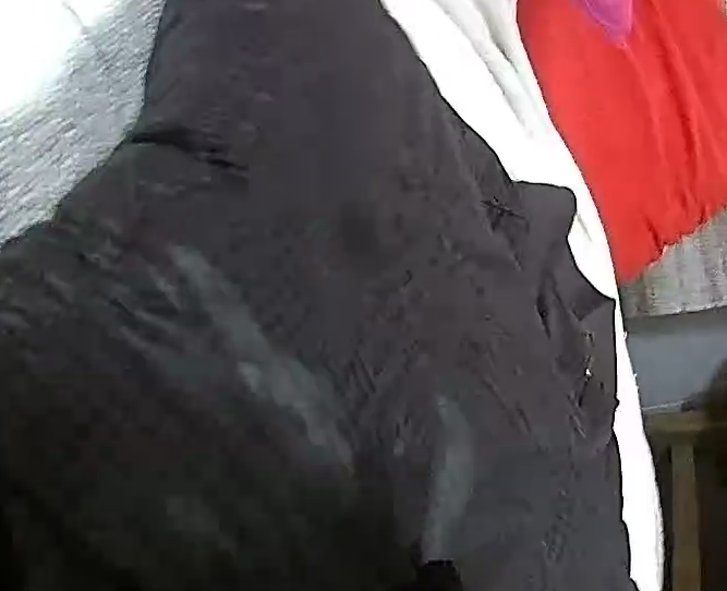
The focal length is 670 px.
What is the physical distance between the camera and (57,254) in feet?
0.250

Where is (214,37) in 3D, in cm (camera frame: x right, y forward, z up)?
(-2.9, 12.7, 5.3)

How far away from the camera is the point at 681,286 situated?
95.9 centimetres

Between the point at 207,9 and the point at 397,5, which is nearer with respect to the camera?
the point at 207,9

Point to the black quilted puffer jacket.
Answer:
(197,313)

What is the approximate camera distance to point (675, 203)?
29.37 inches

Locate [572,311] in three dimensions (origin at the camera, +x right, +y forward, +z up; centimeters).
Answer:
(10.7, 33.2, -0.6)

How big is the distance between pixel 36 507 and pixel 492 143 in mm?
356

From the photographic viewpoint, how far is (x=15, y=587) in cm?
6.2

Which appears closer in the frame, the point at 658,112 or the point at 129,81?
the point at 129,81

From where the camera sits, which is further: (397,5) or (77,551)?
(397,5)

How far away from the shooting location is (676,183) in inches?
28.98

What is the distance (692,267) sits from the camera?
0.940m

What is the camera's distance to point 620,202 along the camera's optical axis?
708mm

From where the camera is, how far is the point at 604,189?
69.2 centimetres

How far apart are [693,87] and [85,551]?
0.835m

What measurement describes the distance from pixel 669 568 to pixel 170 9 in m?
1.059

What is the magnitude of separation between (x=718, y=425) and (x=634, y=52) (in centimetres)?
68.0
